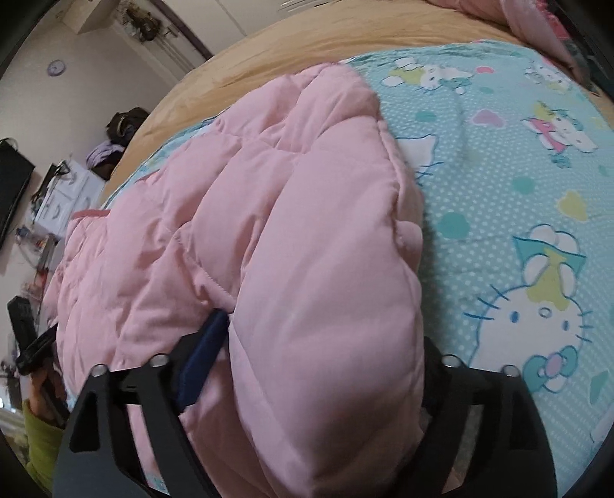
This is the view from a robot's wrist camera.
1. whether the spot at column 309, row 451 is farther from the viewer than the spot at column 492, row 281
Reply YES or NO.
NO
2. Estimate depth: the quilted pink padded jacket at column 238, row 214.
0.094m
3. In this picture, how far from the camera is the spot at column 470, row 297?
0.114m
